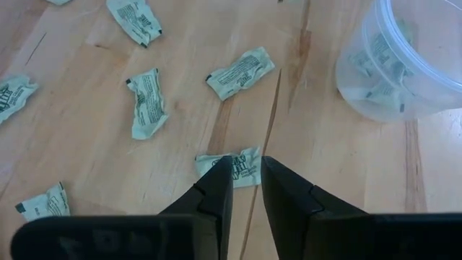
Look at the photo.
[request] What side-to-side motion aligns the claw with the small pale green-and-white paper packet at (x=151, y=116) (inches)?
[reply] left: 2.8 inches
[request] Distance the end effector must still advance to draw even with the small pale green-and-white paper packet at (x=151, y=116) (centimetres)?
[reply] 8.0 centimetres
